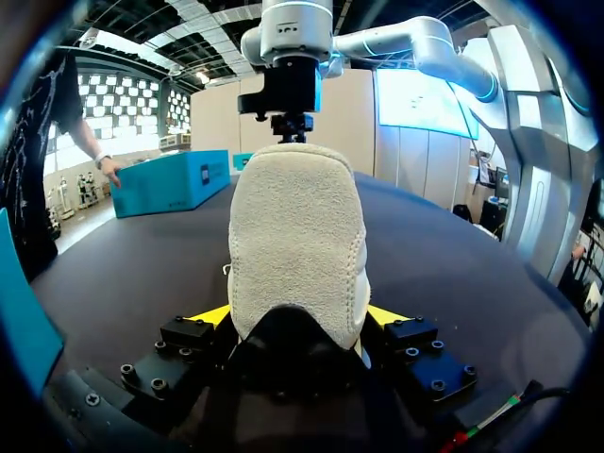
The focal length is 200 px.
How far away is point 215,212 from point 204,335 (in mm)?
380

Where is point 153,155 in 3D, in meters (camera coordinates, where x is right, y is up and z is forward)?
(-3.865, 1.988, 3.910)

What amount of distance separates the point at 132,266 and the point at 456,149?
3.03m

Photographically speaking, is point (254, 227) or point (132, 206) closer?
point (254, 227)

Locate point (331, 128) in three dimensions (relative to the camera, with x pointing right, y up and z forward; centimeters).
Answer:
(34.5, 113.3, 199.2)

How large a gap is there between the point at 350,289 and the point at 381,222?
0.30 meters

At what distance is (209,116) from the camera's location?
2.11 metres

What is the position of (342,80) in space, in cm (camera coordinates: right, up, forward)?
(46.5, 168.6, 174.0)

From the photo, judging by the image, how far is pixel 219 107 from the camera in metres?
2.06

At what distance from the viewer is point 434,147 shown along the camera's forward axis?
1.96 meters

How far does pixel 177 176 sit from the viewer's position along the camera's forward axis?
39.1 centimetres

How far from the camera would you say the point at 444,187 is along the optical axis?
84.11 inches

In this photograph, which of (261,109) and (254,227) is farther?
(261,109)

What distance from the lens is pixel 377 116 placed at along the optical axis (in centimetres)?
182.1

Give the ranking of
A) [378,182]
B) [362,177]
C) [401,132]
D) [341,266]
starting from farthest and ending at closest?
1. [401,132]
2. [362,177]
3. [378,182]
4. [341,266]

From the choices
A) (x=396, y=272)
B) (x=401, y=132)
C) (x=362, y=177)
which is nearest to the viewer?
(x=396, y=272)

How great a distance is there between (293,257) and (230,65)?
5.77 meters

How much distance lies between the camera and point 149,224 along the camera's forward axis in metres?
0.35

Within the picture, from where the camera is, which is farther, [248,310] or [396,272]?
[396,272]

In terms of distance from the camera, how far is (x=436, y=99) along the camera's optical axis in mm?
1237

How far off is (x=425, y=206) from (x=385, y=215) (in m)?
0.17

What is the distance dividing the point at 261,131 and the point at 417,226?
7.393ft

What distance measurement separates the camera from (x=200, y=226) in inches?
13.20
